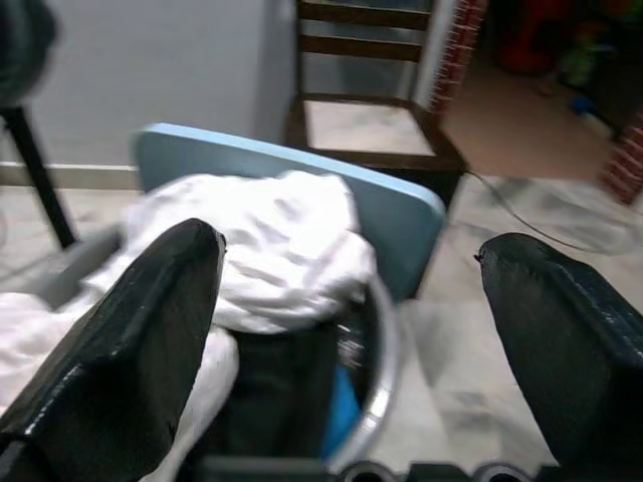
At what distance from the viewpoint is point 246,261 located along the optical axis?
0.349 metres

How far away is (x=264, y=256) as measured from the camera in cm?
35.7

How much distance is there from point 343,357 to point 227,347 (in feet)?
0.343

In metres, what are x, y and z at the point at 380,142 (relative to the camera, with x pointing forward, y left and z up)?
(0.938, -0.132, 0.223)

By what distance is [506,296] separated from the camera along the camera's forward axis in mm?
90

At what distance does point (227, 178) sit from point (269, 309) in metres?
0.177

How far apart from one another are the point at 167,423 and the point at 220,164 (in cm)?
42.7

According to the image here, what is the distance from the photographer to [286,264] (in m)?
0.353

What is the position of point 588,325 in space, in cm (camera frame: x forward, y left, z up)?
(6.4, -4.2, -1.4)

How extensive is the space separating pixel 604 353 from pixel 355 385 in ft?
1.025

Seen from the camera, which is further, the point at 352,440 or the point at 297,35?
the point at 297,35

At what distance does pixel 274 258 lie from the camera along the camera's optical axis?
0.357m

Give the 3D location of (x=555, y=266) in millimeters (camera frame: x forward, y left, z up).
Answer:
(75, -43, -5)

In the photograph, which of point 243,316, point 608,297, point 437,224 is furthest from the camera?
point 437,224

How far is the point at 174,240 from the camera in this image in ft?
0.270

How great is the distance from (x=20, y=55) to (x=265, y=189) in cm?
39.1

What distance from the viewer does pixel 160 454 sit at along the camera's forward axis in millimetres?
71

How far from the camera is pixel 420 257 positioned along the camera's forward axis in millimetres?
467

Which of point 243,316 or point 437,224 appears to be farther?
point 437,224

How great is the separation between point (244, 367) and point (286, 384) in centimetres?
3.6

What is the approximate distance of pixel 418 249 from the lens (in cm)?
46.2

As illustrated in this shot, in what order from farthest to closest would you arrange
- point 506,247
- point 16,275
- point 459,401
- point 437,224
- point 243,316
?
point 16,275 → point 459,401 → point 437,224 → point 243,316 → point 506,247

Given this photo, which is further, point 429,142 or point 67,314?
point 429,142
